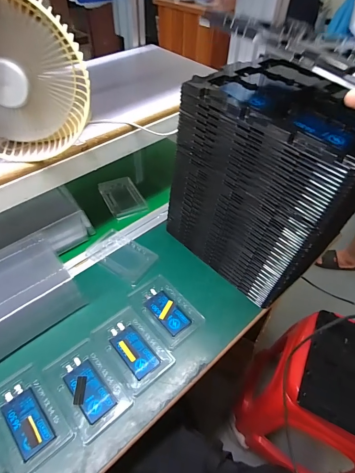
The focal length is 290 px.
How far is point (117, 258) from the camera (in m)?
0.601
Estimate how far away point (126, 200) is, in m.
0.711
